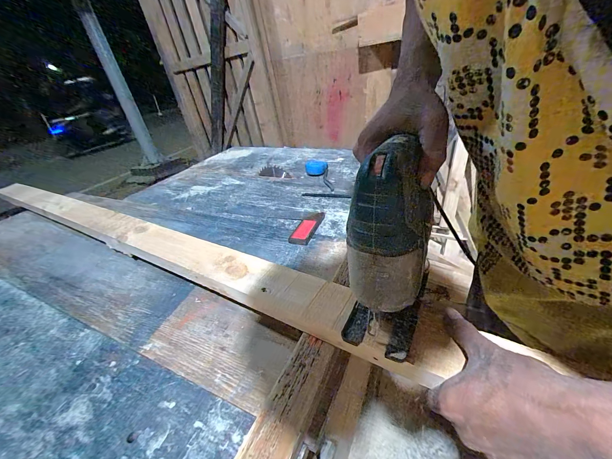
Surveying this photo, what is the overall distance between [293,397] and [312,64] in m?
1.773

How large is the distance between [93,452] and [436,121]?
0.476 metres

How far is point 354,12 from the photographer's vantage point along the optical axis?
1.364m

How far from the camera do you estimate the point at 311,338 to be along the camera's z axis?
13.04 inches

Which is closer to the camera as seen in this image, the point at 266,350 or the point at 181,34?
the point at 266,350

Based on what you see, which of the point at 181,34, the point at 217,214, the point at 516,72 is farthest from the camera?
the point at 181,34

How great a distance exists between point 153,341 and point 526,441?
0.426 metres

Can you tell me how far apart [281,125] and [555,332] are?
73.56 inches

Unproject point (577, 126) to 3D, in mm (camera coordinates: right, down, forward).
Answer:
(164, -62, 163)

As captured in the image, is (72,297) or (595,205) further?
(72,297)

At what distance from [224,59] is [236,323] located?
1.828 m

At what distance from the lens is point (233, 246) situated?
575 millimetres

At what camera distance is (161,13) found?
1789 millimetres

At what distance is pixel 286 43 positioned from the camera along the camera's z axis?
1.609m

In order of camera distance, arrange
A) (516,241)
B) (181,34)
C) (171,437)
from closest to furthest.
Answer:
(516,241)
(171,437)
(181,34)

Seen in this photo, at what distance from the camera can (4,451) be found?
0.288 meters

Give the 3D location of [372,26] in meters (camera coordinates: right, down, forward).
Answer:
(0.334, -1.019, 1.355)

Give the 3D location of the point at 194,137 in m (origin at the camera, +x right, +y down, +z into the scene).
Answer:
(-0.906, -0.741, 2.183)

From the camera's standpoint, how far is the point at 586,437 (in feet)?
0.534

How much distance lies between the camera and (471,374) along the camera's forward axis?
0.773 feet

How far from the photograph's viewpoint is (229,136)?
204.1 centimetres

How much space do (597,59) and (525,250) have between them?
160 millimetres
